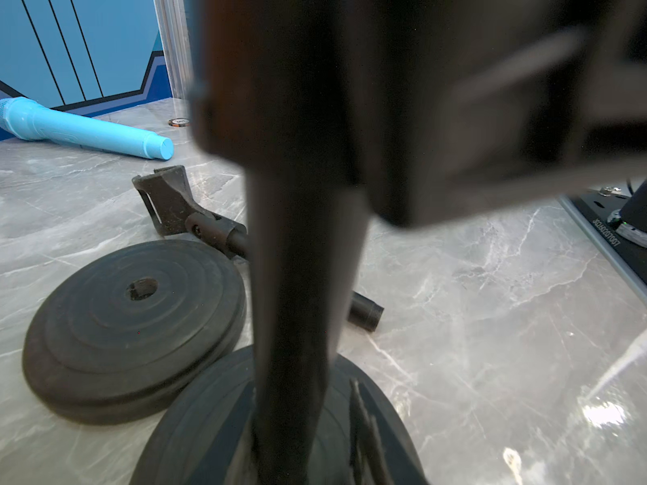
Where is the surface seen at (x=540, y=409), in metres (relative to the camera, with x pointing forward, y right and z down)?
(0.150, 0.113, 0.081)

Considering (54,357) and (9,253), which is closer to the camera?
(54,357)

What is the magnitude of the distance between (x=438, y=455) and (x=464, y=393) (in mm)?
36

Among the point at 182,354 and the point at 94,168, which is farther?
the point at 94,168

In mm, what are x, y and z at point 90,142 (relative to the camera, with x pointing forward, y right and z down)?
(325, -295, -118)

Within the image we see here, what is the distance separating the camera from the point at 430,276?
21.9cm

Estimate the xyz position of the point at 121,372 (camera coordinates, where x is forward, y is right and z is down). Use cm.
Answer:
(11.9, -9.1, 5.5)

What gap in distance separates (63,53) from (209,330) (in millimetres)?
564

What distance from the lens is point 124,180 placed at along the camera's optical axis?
285 mm

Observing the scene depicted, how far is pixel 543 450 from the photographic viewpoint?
135mm

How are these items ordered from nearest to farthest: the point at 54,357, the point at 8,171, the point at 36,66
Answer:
the point at 54,357
the point at 8,171
the point at 36,66

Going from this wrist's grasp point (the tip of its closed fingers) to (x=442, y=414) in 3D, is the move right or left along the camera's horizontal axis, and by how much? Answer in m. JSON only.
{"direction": "right", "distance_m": 0.065}

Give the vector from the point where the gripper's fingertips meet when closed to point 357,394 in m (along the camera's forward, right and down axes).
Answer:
(-0.001, 0.017, 0.000)

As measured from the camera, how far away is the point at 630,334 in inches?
7.72

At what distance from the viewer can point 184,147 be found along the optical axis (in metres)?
0.369

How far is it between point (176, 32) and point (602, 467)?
831 millimetres

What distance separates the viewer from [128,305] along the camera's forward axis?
141 millimetres

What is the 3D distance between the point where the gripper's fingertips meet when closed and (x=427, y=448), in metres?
0.074

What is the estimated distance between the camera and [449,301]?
20.1cm

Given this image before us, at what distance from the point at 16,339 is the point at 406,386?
217mm

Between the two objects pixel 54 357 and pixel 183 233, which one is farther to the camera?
pixel 183 233

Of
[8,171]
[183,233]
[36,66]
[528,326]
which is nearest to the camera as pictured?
[528,326]

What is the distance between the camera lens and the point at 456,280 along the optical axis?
0.219m

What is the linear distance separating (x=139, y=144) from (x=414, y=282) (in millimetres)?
341

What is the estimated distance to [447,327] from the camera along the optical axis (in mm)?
183

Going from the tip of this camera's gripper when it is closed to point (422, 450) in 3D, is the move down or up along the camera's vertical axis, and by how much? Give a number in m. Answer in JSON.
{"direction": "down", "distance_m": 0.040}

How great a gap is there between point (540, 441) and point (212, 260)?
0.198 meters
